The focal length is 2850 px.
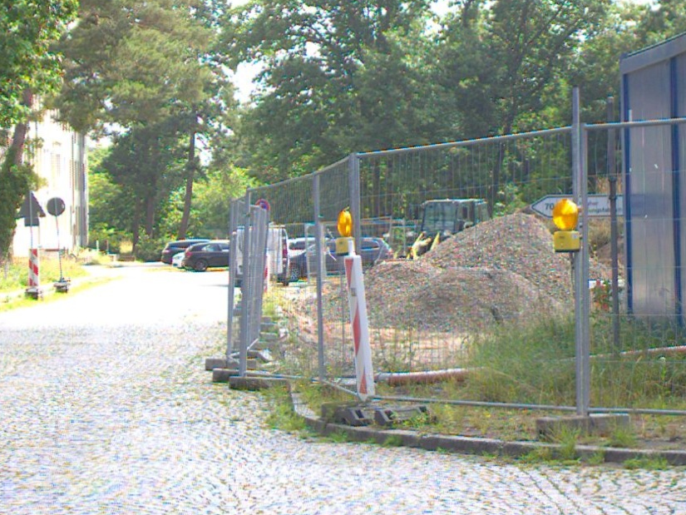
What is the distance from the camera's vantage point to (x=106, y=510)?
50.0 ft

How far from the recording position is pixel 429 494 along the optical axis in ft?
52.0

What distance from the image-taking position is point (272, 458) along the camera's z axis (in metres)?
19.0

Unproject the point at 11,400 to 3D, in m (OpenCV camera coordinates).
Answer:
(-3.01, 1.29, 25.74)

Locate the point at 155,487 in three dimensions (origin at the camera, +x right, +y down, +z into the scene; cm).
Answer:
(-107, 131, 1632)

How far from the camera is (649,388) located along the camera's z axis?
21547 millimetres

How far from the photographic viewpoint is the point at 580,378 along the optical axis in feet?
72.1

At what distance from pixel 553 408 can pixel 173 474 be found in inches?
210

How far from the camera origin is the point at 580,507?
15.1 m

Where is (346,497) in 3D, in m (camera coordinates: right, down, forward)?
(0.02, 1.31, 15.70)

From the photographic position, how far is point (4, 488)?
53.9ft

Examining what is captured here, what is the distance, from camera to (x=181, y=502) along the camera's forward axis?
1550cm

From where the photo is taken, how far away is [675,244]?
87.1 ft
